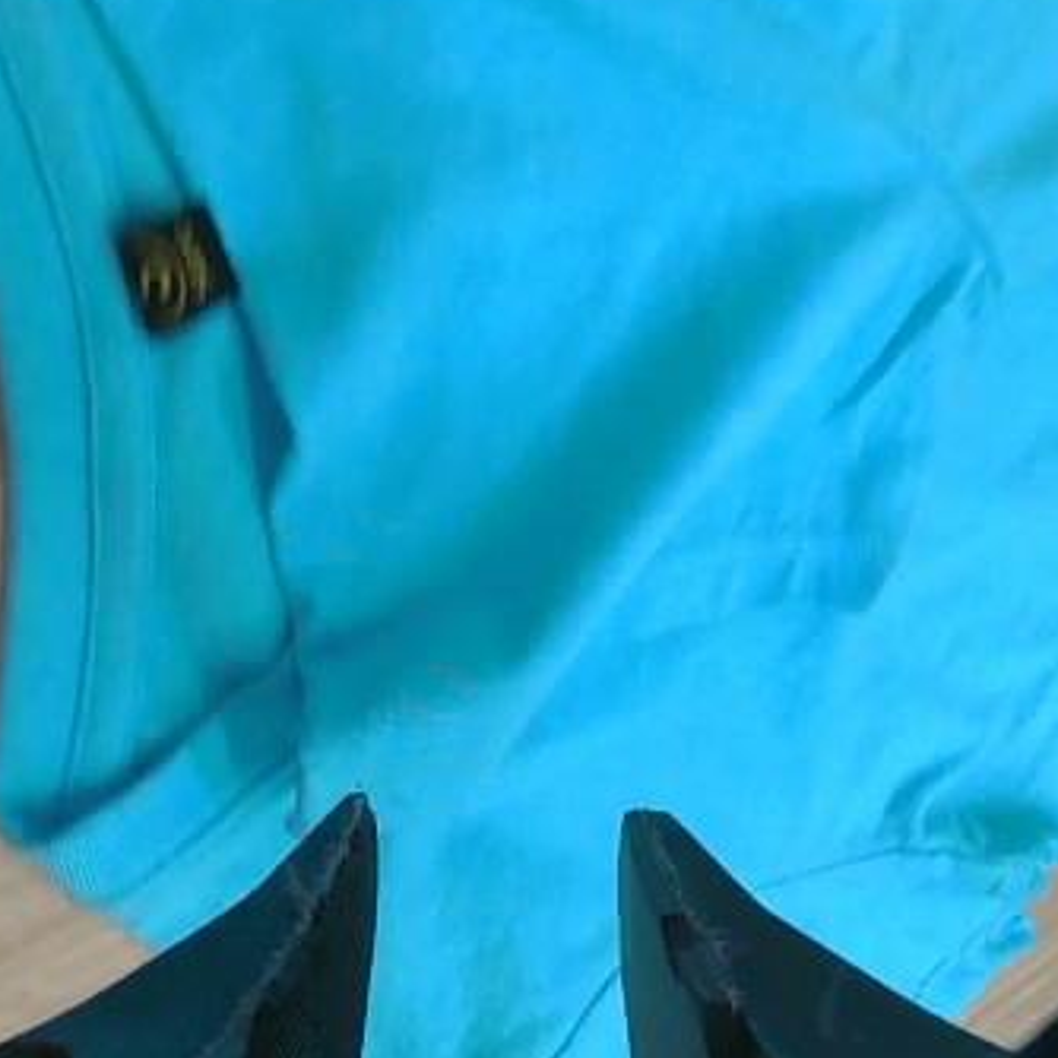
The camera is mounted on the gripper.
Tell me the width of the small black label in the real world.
1.7 cm
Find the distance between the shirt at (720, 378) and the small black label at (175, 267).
11.1 cm
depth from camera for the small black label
19.1 cm
